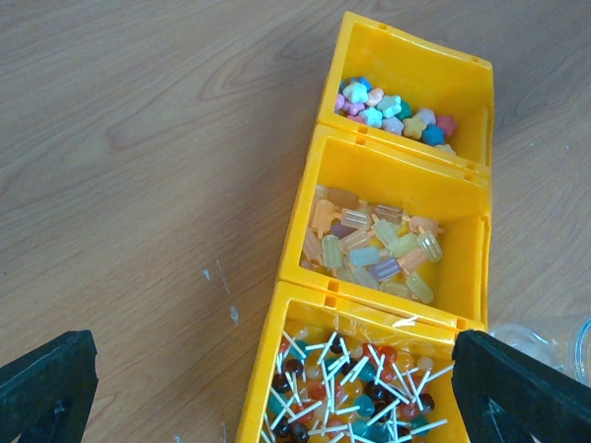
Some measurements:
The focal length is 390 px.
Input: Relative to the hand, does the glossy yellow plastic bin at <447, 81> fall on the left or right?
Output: right
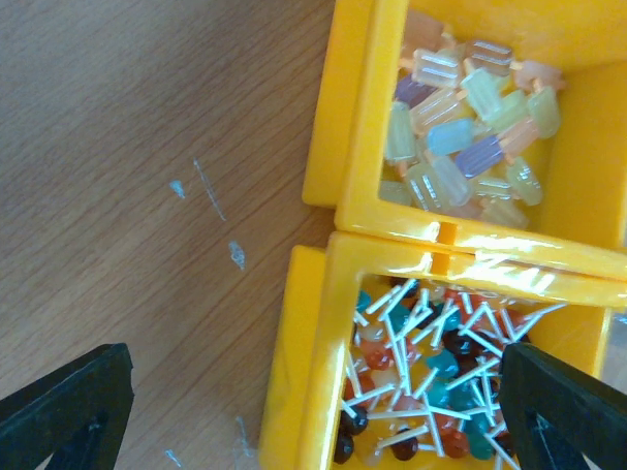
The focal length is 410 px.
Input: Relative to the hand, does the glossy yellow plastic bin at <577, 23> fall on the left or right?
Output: right
